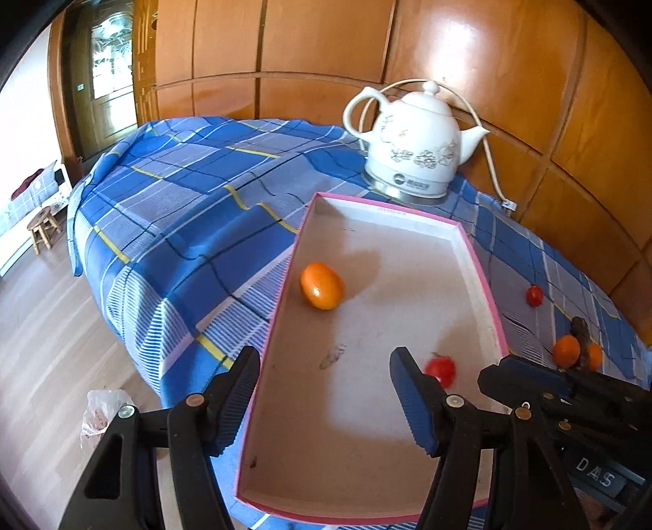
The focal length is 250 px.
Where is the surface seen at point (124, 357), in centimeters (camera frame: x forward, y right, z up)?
(63.1, -68.7, -25.1)

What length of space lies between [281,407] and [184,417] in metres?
0.100

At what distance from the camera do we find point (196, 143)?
47.8 centimetres

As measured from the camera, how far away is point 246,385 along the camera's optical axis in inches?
3.73

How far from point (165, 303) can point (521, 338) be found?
0.350 meters

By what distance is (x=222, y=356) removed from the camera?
6.74 inches

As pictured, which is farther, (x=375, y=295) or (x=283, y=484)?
(x=375, y=295)

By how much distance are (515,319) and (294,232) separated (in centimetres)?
27.7

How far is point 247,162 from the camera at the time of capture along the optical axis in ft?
1.306

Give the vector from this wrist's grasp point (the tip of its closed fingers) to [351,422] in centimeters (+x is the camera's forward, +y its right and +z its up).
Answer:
(1.9, 1.9, -5.8)

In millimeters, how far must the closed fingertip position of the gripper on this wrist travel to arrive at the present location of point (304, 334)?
62

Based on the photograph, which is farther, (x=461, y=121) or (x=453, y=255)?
(x=461, y=121)

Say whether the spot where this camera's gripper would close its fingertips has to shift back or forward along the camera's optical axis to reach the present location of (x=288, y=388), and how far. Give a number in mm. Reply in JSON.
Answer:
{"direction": "forward", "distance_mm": 31}

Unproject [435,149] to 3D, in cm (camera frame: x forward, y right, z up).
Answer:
(29.3, 15.7, 19.1)

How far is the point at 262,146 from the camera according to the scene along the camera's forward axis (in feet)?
1.516

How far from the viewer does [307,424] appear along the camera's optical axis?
5.76 inches

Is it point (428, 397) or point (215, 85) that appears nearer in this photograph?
point (428, 397)

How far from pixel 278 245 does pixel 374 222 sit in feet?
0.401

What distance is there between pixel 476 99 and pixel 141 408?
1.163 meters

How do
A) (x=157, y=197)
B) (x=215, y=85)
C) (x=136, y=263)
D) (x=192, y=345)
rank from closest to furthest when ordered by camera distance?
(x=192, y=345)
(x=136, y=263)
(x=157, y=197)
(x=215, y=85)

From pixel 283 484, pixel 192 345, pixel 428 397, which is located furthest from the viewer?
pixel 192 345

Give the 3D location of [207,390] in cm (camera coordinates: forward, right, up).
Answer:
(7.8, -4.2, -3.9)

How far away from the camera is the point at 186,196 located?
0.319 meters

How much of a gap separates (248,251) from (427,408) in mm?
212

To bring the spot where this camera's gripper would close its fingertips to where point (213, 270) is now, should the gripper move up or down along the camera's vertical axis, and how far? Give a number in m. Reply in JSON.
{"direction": "up", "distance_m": 0.047}

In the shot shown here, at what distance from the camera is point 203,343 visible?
176 mm

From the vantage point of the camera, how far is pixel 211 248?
21.3 centimetres
